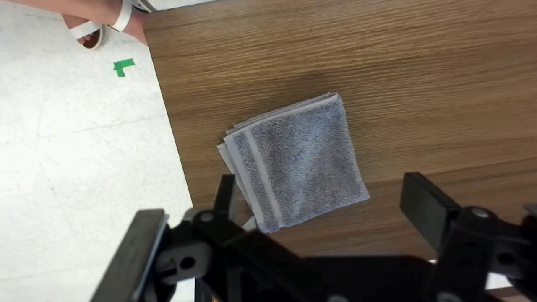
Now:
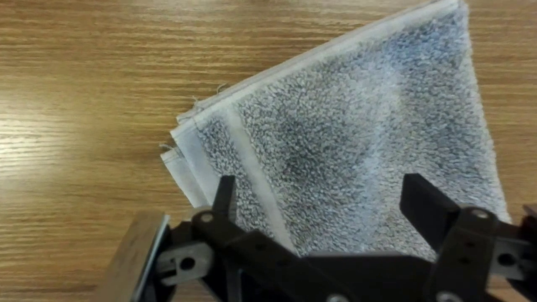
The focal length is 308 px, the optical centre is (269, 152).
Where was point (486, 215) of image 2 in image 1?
on the gripper
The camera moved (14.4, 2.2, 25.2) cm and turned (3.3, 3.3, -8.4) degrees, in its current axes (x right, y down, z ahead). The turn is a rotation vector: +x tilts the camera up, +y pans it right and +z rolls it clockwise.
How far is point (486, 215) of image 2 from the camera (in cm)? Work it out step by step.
In image 1: it moves with the camera, so can't triangulate
Depth by eye ≈ 11.0 cm
